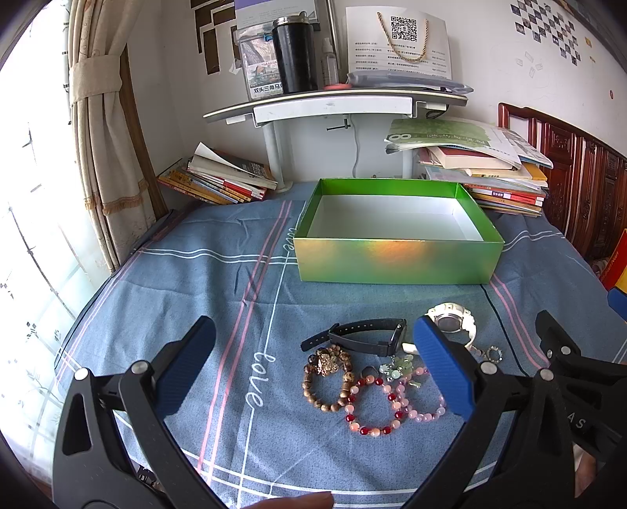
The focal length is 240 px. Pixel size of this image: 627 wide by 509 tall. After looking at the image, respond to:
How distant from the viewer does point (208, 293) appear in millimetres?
327

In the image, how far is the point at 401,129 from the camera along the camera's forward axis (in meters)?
0.416

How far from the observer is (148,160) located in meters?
0.471

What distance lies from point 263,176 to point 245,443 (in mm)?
555

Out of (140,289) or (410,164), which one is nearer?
(140,289)

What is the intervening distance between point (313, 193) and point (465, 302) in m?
0.286

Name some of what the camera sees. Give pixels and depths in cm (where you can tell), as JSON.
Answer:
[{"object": "empty green box", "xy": [396, 262], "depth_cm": 28.1}, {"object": "white watch", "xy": [453, 319], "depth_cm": 21.7}, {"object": "curtain", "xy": [106, 129]}, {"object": "white shelf", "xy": [333, 102], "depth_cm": 30.6}, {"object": "black flask", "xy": [294, 55], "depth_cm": 31.3}, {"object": "black watch", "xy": [365, 339]}]

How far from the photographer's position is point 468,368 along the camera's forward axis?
0.063 meters

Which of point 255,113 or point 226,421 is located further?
point 255,113

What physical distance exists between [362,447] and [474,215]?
358 mm

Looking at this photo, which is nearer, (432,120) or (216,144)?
(432,120)

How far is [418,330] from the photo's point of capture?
101 millimetres

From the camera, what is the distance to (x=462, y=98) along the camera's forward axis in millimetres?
282

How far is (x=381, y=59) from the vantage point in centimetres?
37.3

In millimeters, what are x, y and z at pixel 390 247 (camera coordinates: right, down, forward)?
(89, -2, 269)

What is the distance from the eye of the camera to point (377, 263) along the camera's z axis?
0.287m

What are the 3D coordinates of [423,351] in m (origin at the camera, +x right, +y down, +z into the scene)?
(0.049, 0.046, 0.093)

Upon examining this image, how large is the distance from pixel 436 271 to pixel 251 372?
25.0 cm
